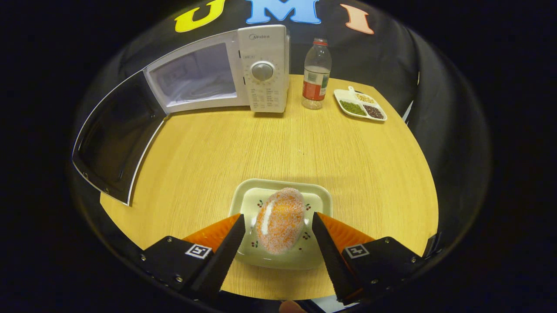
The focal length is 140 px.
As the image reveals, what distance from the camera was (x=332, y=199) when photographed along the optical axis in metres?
0.20

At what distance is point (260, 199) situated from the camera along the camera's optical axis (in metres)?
0.21

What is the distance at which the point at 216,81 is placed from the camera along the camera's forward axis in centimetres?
37.0

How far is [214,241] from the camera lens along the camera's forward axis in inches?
3.31

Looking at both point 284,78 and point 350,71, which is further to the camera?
point 350,71

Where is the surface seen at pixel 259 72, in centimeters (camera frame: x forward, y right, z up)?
(20.6, -3.6, 18.2)

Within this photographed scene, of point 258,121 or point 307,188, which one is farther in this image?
point 258,121

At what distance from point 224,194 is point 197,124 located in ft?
0.78

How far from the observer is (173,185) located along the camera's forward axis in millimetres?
223

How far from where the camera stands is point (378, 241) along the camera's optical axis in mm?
65

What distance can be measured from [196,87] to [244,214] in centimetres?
48.0

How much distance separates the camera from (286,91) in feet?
0.95

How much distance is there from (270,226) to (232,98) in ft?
1.06

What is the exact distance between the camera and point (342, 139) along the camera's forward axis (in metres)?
0.27

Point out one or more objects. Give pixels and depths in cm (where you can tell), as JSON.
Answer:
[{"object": "bottle", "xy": [317, 74], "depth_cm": 23.9}, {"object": "open door", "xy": [115, 139]}, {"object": "microwave", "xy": [265, 69], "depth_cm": 20.1}, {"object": "plate", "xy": [320, 195], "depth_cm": 20.4}, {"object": "food", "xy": [281, 219], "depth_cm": 14.1}]

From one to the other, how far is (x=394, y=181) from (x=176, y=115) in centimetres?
63.8

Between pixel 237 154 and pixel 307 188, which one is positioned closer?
pixel 307 188

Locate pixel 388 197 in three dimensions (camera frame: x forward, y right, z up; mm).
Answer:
(192, 205, -80)
